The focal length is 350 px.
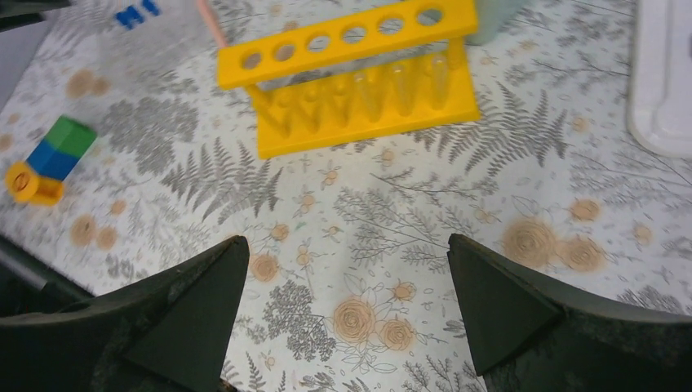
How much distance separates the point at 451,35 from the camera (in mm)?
280

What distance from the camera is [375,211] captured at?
349 mm

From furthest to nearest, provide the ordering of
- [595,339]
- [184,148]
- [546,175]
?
1. [184,148]
2. [546,175]
3. [595,339]

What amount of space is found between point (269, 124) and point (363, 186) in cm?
12.6

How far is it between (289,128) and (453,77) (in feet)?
0.576

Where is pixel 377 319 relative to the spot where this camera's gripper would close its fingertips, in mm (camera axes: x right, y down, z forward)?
(27, 92, 175)

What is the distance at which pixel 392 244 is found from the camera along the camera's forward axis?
33.7 centimetres

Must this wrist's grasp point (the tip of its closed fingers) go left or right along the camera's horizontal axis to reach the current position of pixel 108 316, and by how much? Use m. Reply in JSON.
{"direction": "left", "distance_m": 0.046}

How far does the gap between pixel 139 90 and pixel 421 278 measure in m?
0.430

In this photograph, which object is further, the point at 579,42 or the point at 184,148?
the point at 184,148

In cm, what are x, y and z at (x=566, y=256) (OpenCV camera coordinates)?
(18.6, 4.8, 29.9)

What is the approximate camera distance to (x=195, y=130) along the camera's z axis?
0.426 m

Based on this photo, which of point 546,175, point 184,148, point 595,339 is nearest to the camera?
point 595,339

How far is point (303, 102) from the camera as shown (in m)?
0.380

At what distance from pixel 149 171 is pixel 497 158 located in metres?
0.396

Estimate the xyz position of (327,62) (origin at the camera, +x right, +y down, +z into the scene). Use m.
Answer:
(-0.019, -0.117, 0.300)

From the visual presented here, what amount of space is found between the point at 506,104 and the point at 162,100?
1.343ft

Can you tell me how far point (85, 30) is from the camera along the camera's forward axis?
1.710 feet

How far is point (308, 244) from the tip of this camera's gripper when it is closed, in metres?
0.213

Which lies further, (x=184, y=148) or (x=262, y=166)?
(x=184, y=148)

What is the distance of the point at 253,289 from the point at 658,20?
46.6 centimetres

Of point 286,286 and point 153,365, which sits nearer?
point 153,365

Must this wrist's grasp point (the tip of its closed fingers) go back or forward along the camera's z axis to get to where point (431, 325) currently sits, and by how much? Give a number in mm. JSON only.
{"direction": "forward", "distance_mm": 163}

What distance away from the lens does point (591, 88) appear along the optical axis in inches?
12.86

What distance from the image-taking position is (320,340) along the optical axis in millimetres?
332

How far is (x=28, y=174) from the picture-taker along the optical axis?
43.3 cm

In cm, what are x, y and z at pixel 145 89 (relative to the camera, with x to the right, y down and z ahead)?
(-26.9, -14.6, 46.2)
